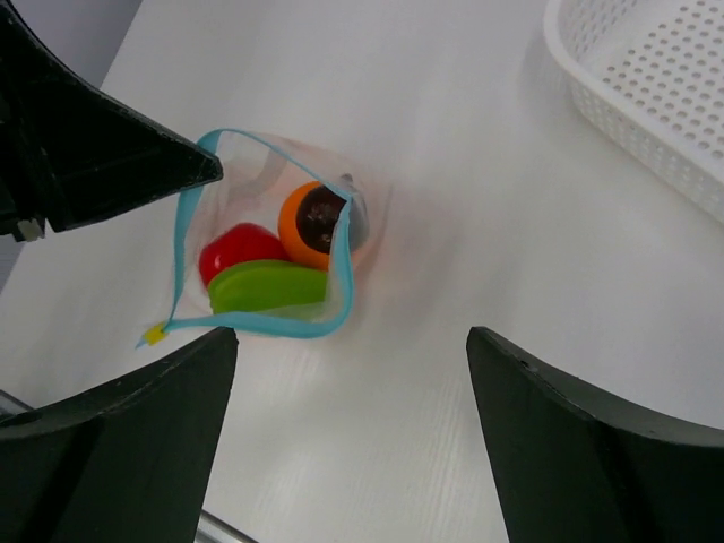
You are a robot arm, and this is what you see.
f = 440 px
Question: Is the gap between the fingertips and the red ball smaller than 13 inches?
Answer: yes

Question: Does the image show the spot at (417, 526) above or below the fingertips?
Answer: below

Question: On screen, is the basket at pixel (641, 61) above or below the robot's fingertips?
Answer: above

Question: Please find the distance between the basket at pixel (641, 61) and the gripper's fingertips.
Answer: 15.1 inches

